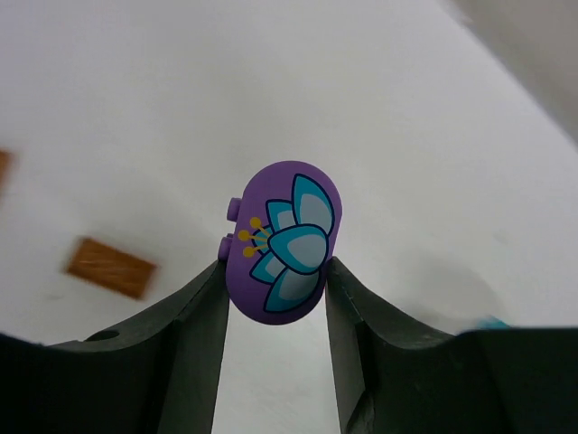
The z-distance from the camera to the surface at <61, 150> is 0.289 m.
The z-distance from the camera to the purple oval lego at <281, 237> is 0.131 m.
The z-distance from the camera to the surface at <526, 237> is 0.400 m.
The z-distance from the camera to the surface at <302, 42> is 0.364 m.
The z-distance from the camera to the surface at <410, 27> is 0.404 m.
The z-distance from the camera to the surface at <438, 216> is 0.374 m.
